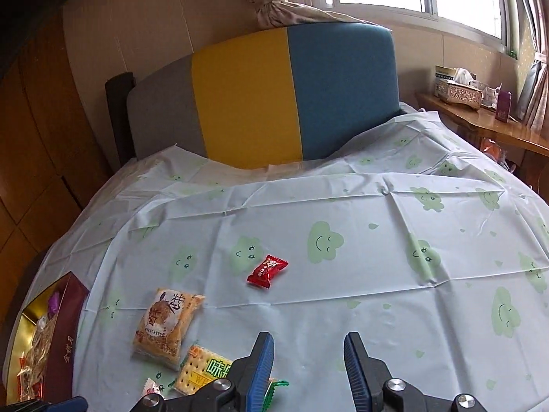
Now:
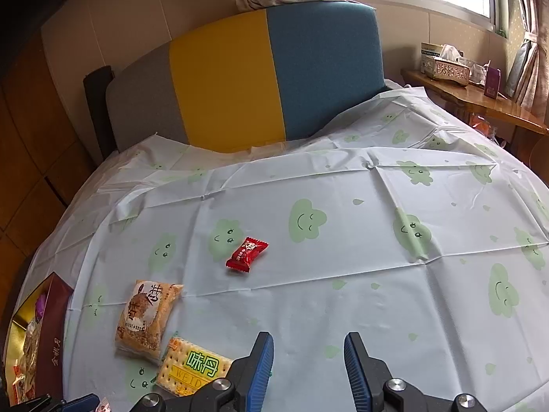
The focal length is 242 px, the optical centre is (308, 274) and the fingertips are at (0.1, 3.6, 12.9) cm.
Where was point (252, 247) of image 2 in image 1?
[273, 265]
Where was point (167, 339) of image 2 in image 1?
[187, 347]
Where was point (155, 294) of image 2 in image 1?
[177, 303]
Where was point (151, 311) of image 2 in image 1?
[172, 318]
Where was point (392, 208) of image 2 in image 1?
[405, 233]
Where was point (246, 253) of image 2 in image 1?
[268, 270]
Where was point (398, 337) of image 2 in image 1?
[405, 353]
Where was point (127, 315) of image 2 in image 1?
[147, 320]
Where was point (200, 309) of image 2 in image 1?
[220, 320]
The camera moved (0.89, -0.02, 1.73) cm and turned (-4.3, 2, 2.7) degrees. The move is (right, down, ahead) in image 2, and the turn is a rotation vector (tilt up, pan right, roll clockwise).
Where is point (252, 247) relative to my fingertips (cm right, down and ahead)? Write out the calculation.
Match in image 1: (273, 265)
Lens distortion: too large to triangulate
Estimated depth ≈ 25.2 cm
Right of the camera = (x - centre x) × depth / focal length = (252 - 308) × 25.2 / 242 = -5.8 cm
Down from the camera = (y - centre y) × depth / focal length = (247 - 274) × 25.2 / 242 = -2.8 cm
Offset = (right, down, depth) - fingertips = (-5.8, -2.8, 25.2) - (0.1, 3.6, 12.9) = (-5.9, -6.4, 12.3) cm
Between the fingers? no
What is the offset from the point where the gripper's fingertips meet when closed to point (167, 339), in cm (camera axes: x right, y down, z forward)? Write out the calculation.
Match in image 1: (187, 347)
Lens distortion: too large to triangulate
Estimated depth ≈ 21.0 cm
Right of the camera ≈ -14.3 cm
Down from the camera ≈ 6.7 cm
Offset = (right, down, depth) - fingertips = (-14.3, 6.7, 21.0) - (0.1, 3.6, 12.9) = (-14.4, 3.1, 8.1) cm
Between the fingers? no
